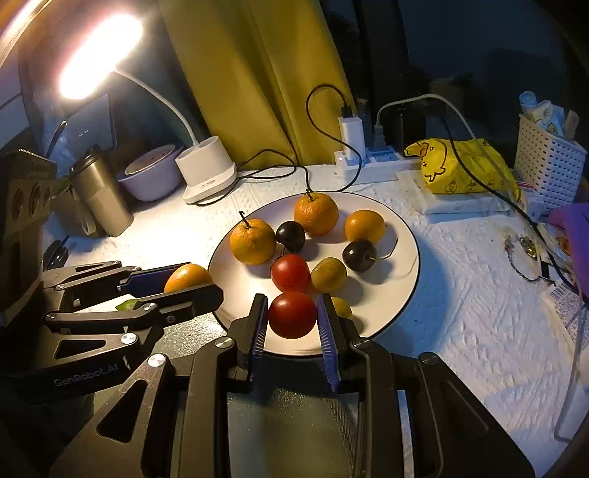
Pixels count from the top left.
> How wide must the gripper open to fit around the orange fruit near x=316, y=213?
(A) 4.5 cm
(B) 2.7 cm
(C) 7.3 cm
A
> Let me know the depth of the white plate near x=377, y=294.
(A) 9.7 cm
(B) 5.7 cm
(C) 16.3 cm
(D) 27.6 cm
C
